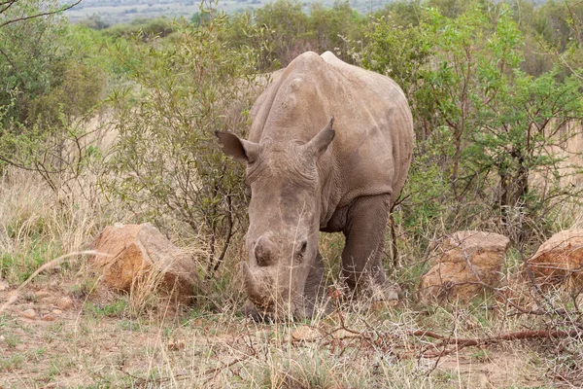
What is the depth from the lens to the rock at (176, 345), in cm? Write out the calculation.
Opposite edges: (167, 346), (184, 346)
Real size parallel to the image plane ≈ 11.1 cm
Apparent size = 184 − 167 = 17 px
Focal length ≈ 1800 px
Distance = focal length × real size / apparent size = 1800 × 11.1 / 17 = 1175.3 cm
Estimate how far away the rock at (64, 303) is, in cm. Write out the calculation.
Opposite edges: (56, 303), (73, 303)
Real size parallel to the image plane ≈ 12.6 cm
Apparent size = 73 − 56 = 17 px
Distance = focal length × real size / apparent size = 1800 × 12.6 / 17 = 1334.1 cm
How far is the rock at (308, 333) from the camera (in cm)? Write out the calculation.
Opposite edges: (291, 333), (321, 335)
Real size parallel to the image plane ≈ 17.8 cm
Apparent size = √((321 − 291)² + (335 − 333)²) = 30 px
Distance = focal length × real size / apparent size = 1800 × 17.8 / 30 = 1068.0 cm
